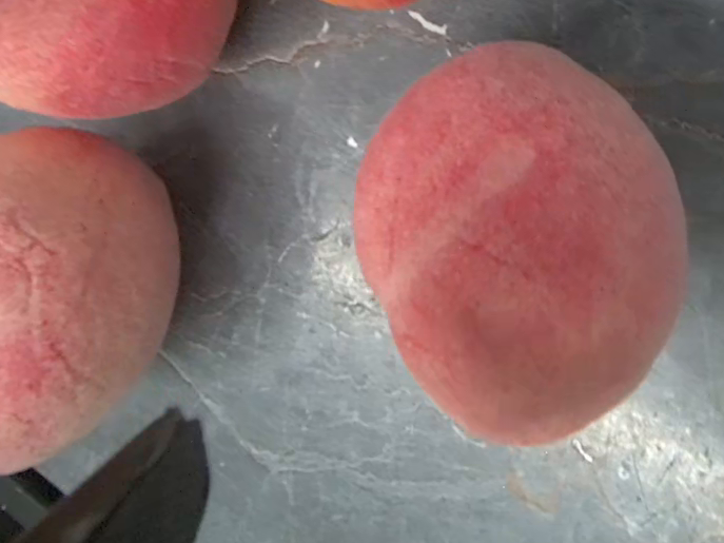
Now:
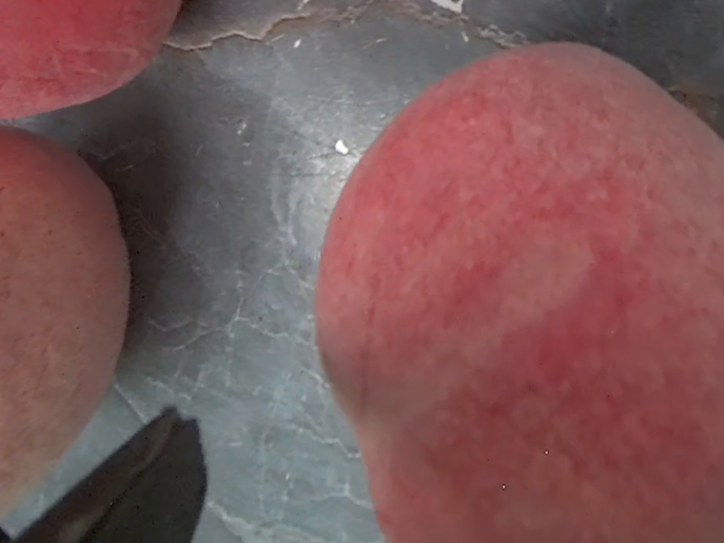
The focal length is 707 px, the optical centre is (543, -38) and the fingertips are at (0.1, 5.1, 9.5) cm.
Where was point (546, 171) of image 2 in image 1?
[506, 106]
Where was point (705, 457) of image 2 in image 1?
[603, 265]
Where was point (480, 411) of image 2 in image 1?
[466, 248]
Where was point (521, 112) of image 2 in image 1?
[490, 74]
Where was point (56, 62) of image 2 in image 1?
[151, 69]
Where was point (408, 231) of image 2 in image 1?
[419, 146]
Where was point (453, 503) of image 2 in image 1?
[450, 308]
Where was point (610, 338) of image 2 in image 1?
[546, 198]
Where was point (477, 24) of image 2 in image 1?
[457, 43]
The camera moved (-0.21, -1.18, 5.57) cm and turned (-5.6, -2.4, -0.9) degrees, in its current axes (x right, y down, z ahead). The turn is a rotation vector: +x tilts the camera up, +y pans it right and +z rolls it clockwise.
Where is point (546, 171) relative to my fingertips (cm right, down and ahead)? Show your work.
In image 1: (506, 106)
Lens distortion: small
Without the rotation = (506, 106) rotated by (5.6, 2.4, 0.9) degrees = (534, 35)
Parallax in y = 35 − 171 = -136 px
Pixels from centre = 35 − (-38) = 73 px
Depth = (focal length × move down − pixels from centre × move ahead) / parallax = (707 × (-1.18) − 73 × 5.57) / (-136) = (-834.26 − 406.61) / (-136) = -1240.87 / (-136) = 9.1 cm
Right of the camera ≈ 0.0 cm
Down from the camera ≈ 2.5 cm
From the fingertips = (right, down, depth) − fingertips = (0.0, 2.5, 9.1) − (0.1, 5.1, 9.5) = (-0.1, -2.6, -0.4) cm
Would the fingertips close on that exact spot? no
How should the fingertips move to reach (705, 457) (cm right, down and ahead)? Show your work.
In image 1: (603, 265)
Lens distortion: small
Without the rotation = (603, 265) rotated by (5.6, 2.4, 0.9) degrees = (626, 188)
Parallax in y = 188 − 457 = -269 px
Pixels from centre = 188 − (-38) = 226 px
Depth = (focal length × move down − pixels from centre × move ahead) / parallax = (707 × (-1.18) − 226 × 5.57) / (-269) = (-834.26 − 1258.82) / (-269) = -2093.08 / (-269) = 7.8 cm
Right of the camera ≈ 1.8 cm
Down from the camera ≈ 5.1 cm
From the fingertips = (right, down, depth) − fingertips = (1.8, 5.1, 7.8) − (0.1, 5.1, 9.5) = (1.7, 0.0, -1.7) cm
Would the fingertips close on that exact spot? yes
